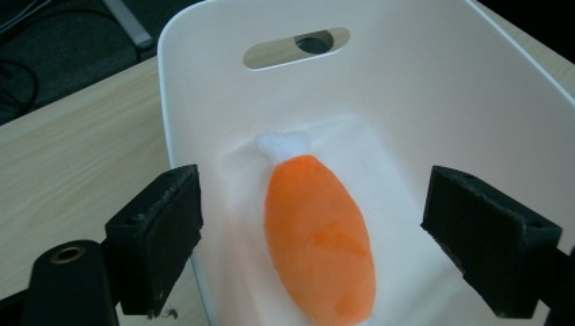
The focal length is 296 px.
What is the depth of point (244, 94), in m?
0.238
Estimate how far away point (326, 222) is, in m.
0.208
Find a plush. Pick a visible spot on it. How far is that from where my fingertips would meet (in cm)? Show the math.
Where the fingertips would meet: at (312, 182), depth ~ 11.4 cm
Plush: at (319, 238), depth ~ 20.4 cm
Forward = object depth - fingertip depth = 20.4 - 11.4 = 9.0 cm
Right of the fingertips ~ 1.2 cm
Down from the fingertips ~ 4.4 cm
Distance = sqrt(forward**2 + right**2 + down**2) = sqrt(9.0**2 + 1.2**2 + 4.4**2) = 10.1 cm
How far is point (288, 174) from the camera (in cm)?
22.8
